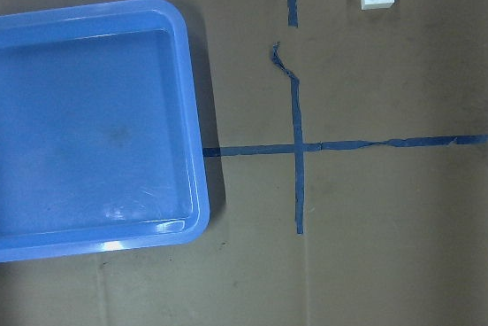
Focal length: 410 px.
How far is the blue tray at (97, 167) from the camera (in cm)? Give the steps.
Physical size ≈ 26.2 cm
Edge pixels: (76, 7), (101, 250)
Size in the image = √((101 - 76)² + (250 - 7)²) = 244 px
Depth = focal length × physical size / size in the image = 410 × 26.2 / 244 = 44.0 cm
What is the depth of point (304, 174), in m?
0.480
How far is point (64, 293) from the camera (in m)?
0.507
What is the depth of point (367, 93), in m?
0.466
